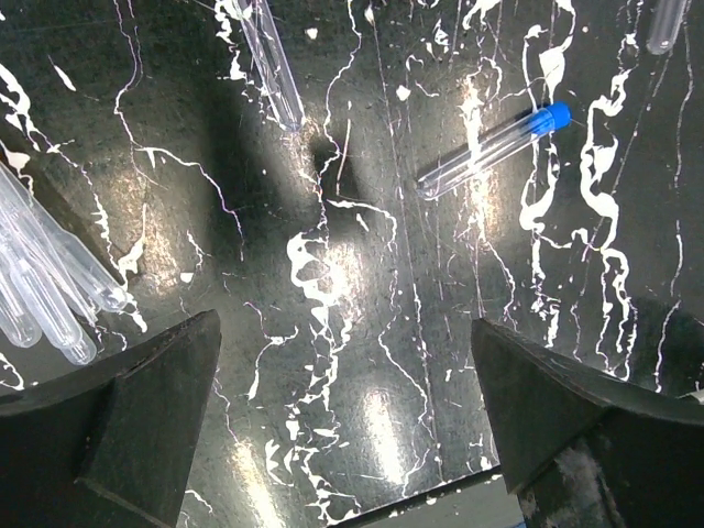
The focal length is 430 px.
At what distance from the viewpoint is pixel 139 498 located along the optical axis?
0.301 ft

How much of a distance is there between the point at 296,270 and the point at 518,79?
5.79 inches

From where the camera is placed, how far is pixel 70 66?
170 mm

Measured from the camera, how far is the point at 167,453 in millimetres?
106

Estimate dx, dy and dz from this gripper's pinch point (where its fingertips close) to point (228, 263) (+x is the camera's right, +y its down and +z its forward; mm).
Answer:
(-60, -22, 62)

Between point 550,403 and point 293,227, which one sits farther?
point 293,227

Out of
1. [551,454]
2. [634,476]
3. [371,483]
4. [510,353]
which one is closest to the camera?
[634,476]

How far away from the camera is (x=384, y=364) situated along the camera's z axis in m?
0.253

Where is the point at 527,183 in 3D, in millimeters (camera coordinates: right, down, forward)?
(95, -46, 233)

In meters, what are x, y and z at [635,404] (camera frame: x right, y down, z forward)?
(0.050, 0.024, 0.076)

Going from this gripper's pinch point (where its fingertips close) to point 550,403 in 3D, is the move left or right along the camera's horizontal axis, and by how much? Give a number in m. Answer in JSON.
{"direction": "right", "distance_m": 0.045}

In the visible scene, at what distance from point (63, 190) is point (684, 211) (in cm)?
34.2

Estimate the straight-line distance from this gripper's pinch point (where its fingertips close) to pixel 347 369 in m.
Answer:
0.106

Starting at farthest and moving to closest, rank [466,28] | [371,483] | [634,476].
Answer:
[371,483]
[466,28]
[634,476]

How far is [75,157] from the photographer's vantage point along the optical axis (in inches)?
7.11

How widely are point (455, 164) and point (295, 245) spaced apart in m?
0.092

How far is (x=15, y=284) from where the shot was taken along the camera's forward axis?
17.1 cm

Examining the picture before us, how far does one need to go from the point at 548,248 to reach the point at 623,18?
12.2 centimetres

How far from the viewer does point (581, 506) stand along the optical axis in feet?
0.265

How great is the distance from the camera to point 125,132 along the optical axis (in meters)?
0.182

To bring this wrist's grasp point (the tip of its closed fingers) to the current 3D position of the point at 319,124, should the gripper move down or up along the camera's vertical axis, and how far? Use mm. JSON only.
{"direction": "up", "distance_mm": 86}

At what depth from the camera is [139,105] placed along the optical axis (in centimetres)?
18.0

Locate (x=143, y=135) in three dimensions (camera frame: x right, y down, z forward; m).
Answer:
(-0.091, -0.057, 0.184)

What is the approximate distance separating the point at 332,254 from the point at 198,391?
0.110m

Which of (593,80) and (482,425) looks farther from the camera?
(482,425)

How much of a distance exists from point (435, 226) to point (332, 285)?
63 millimetres

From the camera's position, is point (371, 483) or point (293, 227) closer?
point (293, 227)
